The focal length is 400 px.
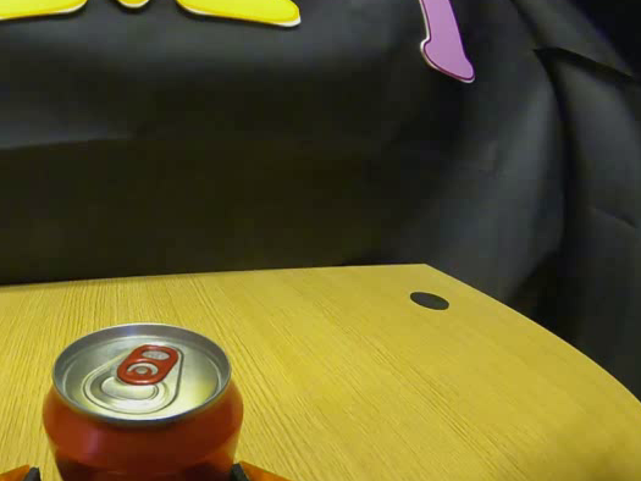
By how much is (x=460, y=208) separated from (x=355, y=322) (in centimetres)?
38.8

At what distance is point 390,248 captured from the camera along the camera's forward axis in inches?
24.49

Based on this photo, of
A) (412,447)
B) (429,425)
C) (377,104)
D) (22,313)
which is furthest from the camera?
(377,104)

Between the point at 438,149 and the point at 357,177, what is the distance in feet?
0.594

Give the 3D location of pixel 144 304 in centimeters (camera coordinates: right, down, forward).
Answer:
(-17.3, 7.1, 35.2)

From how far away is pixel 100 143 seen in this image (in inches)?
13.25

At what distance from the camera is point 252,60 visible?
382 mm

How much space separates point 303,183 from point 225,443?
412 mm

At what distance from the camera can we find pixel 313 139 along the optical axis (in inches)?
18.24

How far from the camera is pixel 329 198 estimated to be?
513 mm

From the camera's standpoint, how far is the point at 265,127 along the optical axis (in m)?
0.423

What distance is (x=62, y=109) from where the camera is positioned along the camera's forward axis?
30.4cm

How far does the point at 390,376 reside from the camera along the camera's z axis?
308mm

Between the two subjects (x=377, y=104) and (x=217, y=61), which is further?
(x=377, y=104)

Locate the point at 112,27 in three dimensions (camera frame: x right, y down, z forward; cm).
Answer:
(-16.6, -25.7, 30.4)

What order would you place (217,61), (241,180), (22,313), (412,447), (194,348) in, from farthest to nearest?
(241,180), (217,61), (22,313), (412,447), (194,348)

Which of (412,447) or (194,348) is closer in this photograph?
(194,348)

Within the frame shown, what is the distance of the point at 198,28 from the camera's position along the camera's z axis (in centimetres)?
35.0

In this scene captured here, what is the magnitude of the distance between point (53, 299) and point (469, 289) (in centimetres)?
58.1

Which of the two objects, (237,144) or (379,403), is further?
(237,144)

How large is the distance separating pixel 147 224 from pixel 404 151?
0.377m

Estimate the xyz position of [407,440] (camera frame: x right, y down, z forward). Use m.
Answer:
(0.070, 0.137, 0.225)

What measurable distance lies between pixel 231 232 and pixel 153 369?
1.198 feet
